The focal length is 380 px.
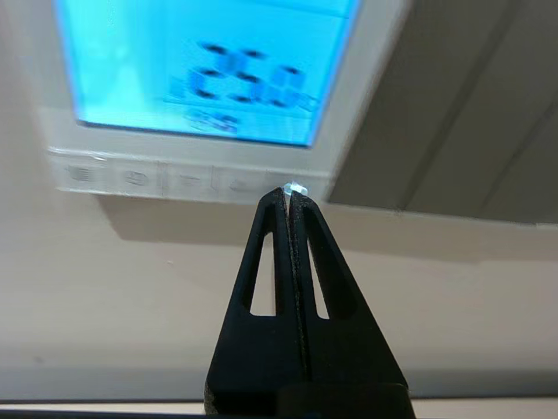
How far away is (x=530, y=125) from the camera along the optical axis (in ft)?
0.381

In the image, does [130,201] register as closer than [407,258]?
Yes

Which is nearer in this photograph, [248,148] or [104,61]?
[104,61]

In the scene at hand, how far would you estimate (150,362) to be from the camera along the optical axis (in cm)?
23.6

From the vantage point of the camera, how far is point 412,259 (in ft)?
0.582

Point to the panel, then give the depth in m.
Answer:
(197, 87), 0.093 m

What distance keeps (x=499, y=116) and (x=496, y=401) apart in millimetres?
255

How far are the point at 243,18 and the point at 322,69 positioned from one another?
0.023 metres

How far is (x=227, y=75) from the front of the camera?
9.2cm

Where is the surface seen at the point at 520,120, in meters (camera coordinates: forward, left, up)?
(0.115, -0.071, 0.026)

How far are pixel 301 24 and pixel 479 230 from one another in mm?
125

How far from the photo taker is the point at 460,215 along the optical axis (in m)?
0.142

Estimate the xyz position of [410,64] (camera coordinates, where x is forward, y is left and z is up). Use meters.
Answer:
(0.099, -0.034, 0.037)

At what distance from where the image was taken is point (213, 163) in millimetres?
110

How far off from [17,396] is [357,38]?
0.323m

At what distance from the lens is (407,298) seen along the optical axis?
0.202 m

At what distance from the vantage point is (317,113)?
4.03 inches

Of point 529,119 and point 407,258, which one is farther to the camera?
point 407,258
